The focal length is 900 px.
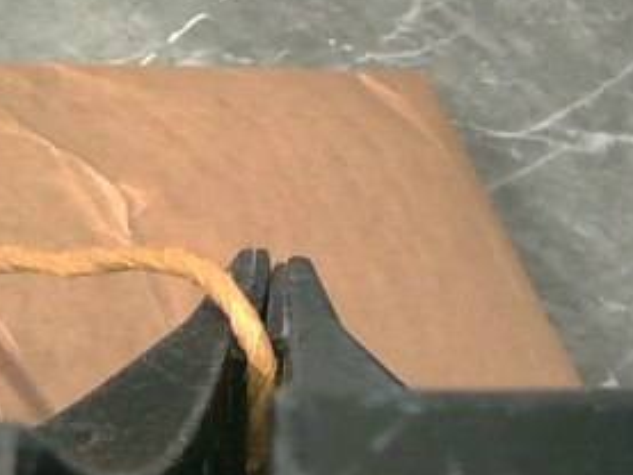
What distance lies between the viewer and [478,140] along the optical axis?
54.4 centimetres

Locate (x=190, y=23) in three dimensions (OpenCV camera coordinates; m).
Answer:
(-0.078, -0.132, 0.546)

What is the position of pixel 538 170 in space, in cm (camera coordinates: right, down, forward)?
(13.3, -4.1, 54.1)

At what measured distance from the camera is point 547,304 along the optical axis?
0.519m

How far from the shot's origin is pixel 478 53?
56.0 centimetres

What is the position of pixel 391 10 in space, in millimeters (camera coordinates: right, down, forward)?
(48, -145, 563)

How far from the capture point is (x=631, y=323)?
51.9 cm

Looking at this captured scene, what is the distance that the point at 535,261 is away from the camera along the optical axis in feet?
1.723

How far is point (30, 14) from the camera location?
0.537 metres

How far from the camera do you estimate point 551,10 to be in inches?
22.63

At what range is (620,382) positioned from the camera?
0.510 metres

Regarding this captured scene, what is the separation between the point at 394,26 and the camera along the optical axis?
56.0 centimetres
